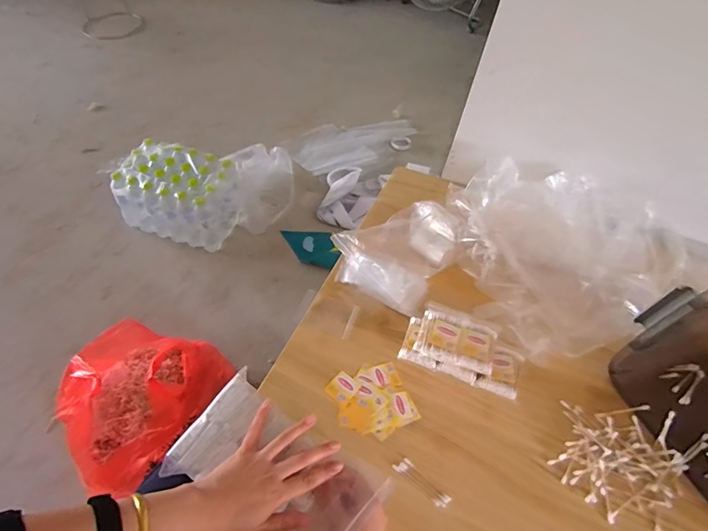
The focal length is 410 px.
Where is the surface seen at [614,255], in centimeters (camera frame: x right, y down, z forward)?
(43.1, -1.7, 72.9)

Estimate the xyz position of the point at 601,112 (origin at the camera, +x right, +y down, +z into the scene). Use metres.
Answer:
(0.433, -0.271, 0.766)

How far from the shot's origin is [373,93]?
237.8 centimetres

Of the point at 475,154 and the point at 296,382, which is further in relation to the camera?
the point at 475,154

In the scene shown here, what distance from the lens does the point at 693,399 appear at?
0.653m

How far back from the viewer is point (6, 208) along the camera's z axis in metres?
1.591

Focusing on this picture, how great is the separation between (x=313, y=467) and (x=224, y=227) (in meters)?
1.078

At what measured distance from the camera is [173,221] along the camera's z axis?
4.624 feet

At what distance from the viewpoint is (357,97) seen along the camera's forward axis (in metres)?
2.355

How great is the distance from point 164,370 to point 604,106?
1.049 metres

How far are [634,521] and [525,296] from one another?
0.326 metres

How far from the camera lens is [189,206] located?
1.309 meters

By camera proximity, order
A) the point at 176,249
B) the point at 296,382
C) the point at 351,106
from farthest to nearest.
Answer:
the point at 351,106 → the point at 176,249 → the point at 296,382

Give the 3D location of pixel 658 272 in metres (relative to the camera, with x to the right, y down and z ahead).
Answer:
(0.492, 0.011, 0.715)

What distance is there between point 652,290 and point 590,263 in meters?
0.091

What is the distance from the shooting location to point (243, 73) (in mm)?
2258

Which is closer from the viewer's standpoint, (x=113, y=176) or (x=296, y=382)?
(x=296, y=382)

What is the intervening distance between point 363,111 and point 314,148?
62.0 cm

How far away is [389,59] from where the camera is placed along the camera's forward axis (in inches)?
100.10

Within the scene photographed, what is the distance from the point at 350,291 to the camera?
28.82 inches

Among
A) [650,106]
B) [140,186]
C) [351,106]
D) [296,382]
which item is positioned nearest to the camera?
[296,382]

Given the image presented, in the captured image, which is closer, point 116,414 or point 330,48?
point 116,414

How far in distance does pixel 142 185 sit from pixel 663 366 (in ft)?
4.577
